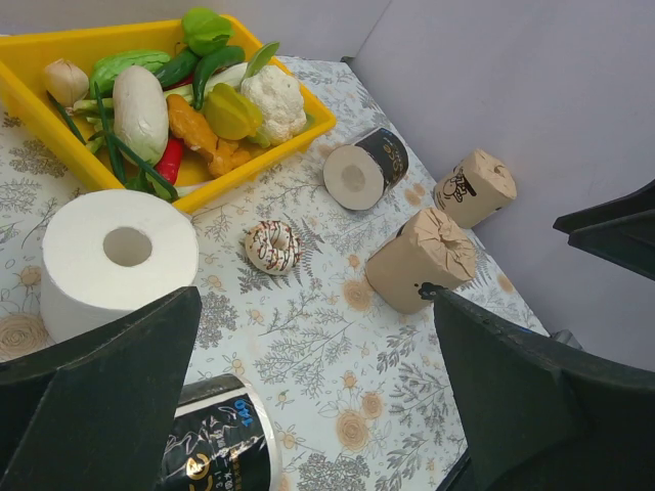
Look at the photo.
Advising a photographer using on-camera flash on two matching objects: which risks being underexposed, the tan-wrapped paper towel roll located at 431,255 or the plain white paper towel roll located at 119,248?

the tan-wrapped paper towel roll

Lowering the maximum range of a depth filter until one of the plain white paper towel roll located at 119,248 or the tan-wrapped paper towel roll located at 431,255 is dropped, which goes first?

the tan-wrapped paper towel roll

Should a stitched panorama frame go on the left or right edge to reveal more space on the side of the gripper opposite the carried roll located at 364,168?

left

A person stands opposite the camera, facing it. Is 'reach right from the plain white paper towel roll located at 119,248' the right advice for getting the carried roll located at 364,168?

no

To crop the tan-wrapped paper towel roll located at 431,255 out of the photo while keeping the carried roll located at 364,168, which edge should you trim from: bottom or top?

bottom

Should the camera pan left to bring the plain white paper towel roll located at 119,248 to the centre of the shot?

yes

